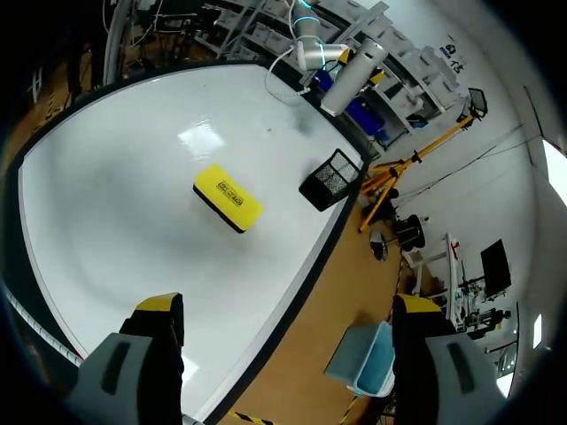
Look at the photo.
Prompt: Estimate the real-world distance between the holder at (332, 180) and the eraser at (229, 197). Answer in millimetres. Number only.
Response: 192

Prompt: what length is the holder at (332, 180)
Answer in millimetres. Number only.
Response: 121

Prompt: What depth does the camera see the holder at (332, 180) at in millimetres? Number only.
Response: 340

